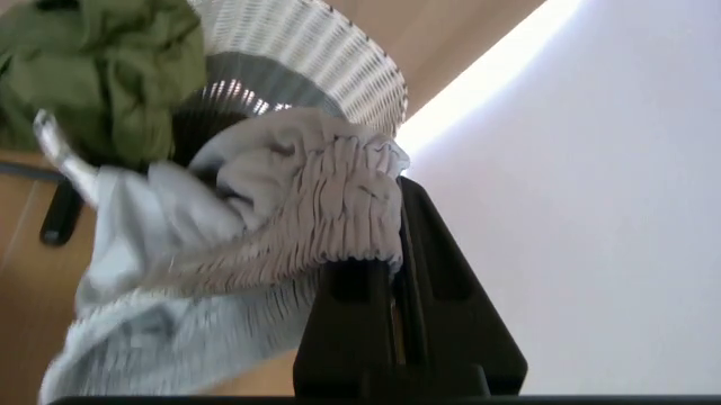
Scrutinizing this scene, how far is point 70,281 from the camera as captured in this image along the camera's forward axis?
2.023 feet

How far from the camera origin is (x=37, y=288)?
587 millimetres

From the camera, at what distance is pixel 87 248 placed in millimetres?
638

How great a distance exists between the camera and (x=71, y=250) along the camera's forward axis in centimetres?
62.3

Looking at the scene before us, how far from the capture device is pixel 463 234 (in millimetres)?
840

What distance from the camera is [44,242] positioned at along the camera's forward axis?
60.1 cm

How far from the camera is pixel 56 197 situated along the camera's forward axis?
61.6 cm
